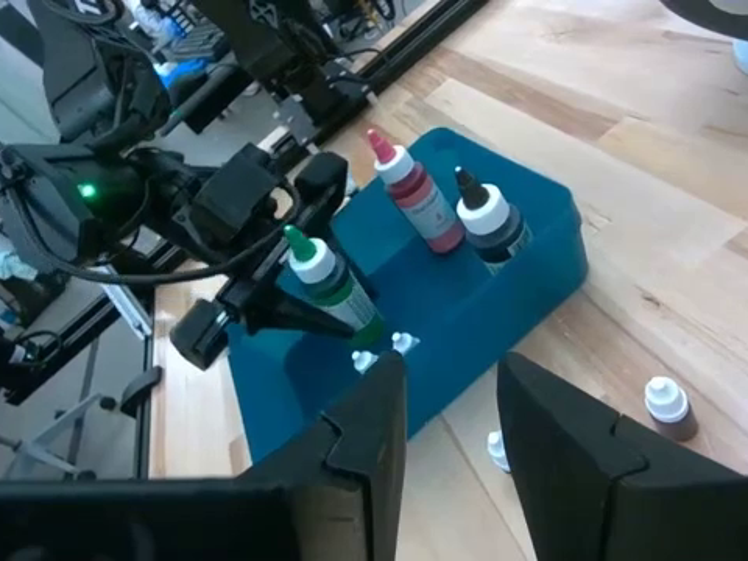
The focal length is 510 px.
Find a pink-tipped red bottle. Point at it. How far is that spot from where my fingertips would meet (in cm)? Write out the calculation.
Where the fingertips would meet: pixel (453, 370), depth ≈ 10.9 cm
Pink-tipped red bottle: pixel (413, 192), depth ≈ 38.5 cm
Forward = object depth − fingertip depth = 38.5 − 10.9 = 27.6 cm
Right of the fingertips ≈ -0.3 cm
Down from the fingertips ≈ -8.8 cm
Total distance = √(forward² + right² + down²) = √(27.6² + (-0.3)² + (-8.8)²) = 29.0 cm
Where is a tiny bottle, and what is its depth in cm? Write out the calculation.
Position in the image: (667, 399)
Edges: (651, 417), (688, 400)
Span in pixels = √((688 − 651)² + (417 − 400)²) = 41 px
Actual span ≈ 1.8 cm
Depth = focal length × actual span ÷ span in pixels = 510 × 1.8 ÷ 41 = 22.4 cm
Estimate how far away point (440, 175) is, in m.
0.45
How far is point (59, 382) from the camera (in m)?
2.80
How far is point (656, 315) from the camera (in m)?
0.30
